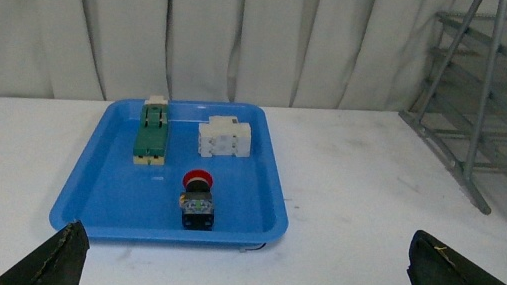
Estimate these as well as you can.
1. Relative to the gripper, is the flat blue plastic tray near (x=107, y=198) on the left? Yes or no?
yes
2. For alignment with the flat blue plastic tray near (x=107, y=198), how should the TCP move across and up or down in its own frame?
5.2 inches to the left / 9.7 inches down
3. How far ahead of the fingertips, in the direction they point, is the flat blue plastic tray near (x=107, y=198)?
12.9 inches
